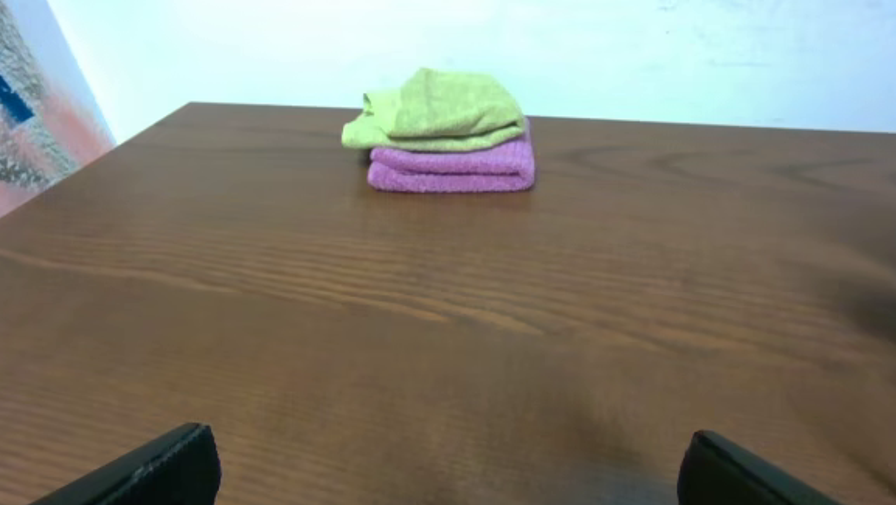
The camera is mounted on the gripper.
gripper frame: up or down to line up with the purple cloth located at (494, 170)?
down
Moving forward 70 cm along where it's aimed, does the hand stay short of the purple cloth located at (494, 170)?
no
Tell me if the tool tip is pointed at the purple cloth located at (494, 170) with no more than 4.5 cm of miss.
no
